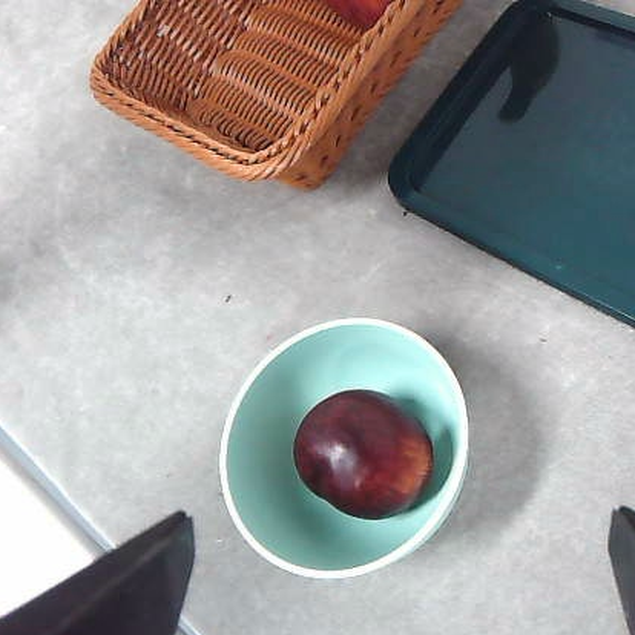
[request] The plum within 8 centimeters of the fingers' ends?
[reply] No.
[request] For the teal bowl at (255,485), what's the left/right correction for the gripper (centimeters)?
[reply] Left: 7.2 centimeters.
[request] How far forward is the teal bowl, measured from the fingertips along where the gripper points (centimeters)?
[reply] 18.9 centimeters.
